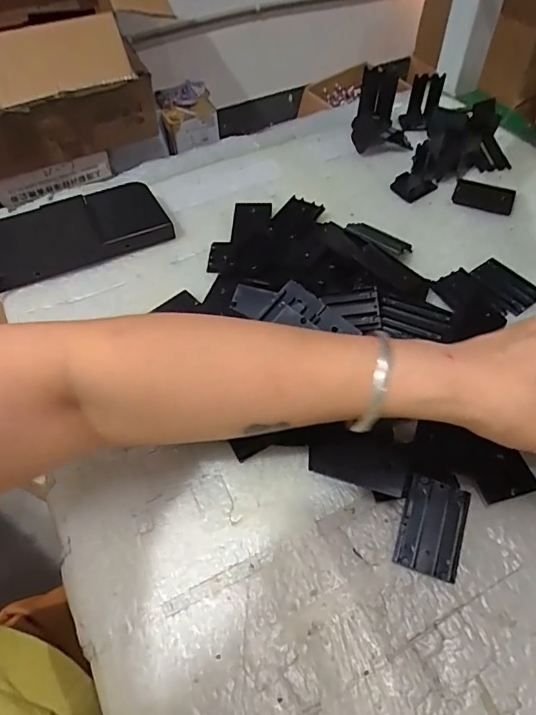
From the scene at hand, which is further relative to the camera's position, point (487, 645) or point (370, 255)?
point (370, 255)

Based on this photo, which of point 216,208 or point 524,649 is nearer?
point 524,649

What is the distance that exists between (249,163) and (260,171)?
20 millimetres

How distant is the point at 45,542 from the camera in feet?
3.574

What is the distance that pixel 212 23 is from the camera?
131.5cm

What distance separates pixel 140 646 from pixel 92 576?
0.164 ft

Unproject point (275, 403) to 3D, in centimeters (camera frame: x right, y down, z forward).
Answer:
(0.4, 2.4, 25.2)

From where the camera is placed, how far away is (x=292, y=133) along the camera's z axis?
549mm

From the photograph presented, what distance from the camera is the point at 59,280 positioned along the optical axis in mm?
431

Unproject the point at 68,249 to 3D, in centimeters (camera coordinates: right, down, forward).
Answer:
(-20.2, -11.0, 49.9)

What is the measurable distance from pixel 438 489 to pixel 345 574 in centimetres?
7.8

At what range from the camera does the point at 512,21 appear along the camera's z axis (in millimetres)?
1310

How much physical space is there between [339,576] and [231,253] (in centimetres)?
27.3

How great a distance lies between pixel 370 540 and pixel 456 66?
1.847 ft

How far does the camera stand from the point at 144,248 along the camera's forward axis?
0.452 m

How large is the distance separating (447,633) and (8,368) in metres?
0.262

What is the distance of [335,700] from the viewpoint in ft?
0.836

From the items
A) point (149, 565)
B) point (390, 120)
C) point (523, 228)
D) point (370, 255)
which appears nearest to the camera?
point (149, 565)

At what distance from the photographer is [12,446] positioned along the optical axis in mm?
215

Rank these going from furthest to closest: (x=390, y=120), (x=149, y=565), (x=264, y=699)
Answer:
1. (x=390, y=120)
2. (x=149, y=565)
3. (x=264, y=699)

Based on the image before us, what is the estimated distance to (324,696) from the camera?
0.256 metres

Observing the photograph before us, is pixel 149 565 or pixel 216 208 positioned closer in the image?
pixel 149 565

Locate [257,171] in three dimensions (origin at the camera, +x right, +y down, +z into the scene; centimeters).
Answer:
(-1.1, -19.4, 51.6)
